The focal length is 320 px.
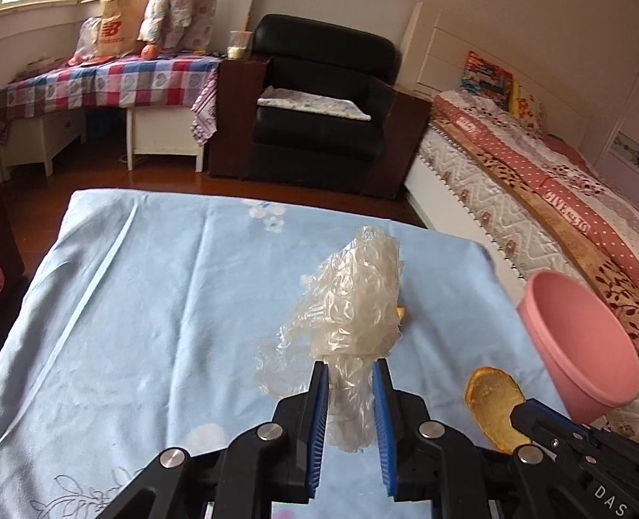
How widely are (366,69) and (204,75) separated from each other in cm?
92.2

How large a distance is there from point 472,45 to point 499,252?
1.536 meters

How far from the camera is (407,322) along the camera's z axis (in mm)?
289

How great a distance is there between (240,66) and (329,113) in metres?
0.425

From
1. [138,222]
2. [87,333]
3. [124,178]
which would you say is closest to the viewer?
[87,333]

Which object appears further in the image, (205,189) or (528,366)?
(205,189)

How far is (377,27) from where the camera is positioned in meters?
1.569

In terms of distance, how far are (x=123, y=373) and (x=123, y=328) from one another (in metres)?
0.040

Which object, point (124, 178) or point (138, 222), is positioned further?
point (124, 178)

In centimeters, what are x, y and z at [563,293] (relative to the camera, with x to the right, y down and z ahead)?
(36.3, 4.2, 37.9)

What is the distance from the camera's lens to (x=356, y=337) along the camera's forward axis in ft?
0.429

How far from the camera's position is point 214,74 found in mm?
1086

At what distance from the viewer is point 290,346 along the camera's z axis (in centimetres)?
15.1

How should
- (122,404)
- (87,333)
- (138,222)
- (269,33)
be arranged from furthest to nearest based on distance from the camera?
(269,33), (138,222), (87,333), (122,404)

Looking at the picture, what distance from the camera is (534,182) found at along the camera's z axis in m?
0.807

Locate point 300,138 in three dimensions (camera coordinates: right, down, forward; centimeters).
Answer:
(-8.6, -50.5, 127.5)

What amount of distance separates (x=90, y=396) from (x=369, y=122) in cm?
140.4

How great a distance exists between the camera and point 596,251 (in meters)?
0.584

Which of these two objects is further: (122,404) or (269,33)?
(269,33)

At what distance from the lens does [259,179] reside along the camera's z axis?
1407 millimetres

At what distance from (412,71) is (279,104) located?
97.5 cm

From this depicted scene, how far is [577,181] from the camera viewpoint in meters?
0.802

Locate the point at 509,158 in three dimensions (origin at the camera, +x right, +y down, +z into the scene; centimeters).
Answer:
(63.2, -36.1, 91.9)
